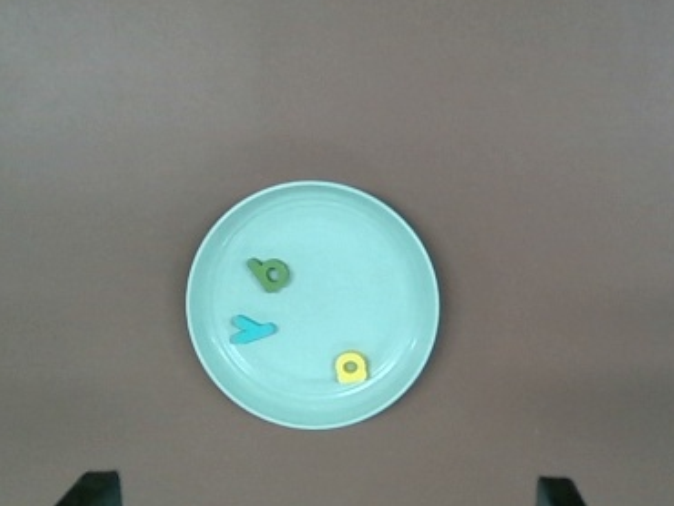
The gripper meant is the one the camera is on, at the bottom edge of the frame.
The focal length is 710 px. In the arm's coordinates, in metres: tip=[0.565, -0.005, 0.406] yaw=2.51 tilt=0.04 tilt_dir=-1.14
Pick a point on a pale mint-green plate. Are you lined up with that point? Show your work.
Pale mint-green plate: at (396, 261)
Where the gripper would land: (380, 261)
Error right in the image ≈ 0.012 m
Error up in the image ≈ 0.000 m
Image right, in the arm's axes = (cos(yaw), sin(yaw)) = (cos(2.51), sin(2.51)) = (-0.807, 0.590)
Image up, in the arm's axes = (-sin(yaw), cos(yaw)) = (-0.590, -0.807)
Move = error right * image right + error up * image up = 0.012 * (-0.807, 0.590) + 0.000 * (-0.590, -0.807) = (-0.010, 0.007) m
Target = tip + move = (0.565, -0.005) + (-0.010, 0.007) = (0.555, 0.002) m
Length of the move = sqrt((-0.010)^2 + 0.007^2) = 0.012 m
Lined up (within 0.02 m)? 0.012 < 0.02, so yes
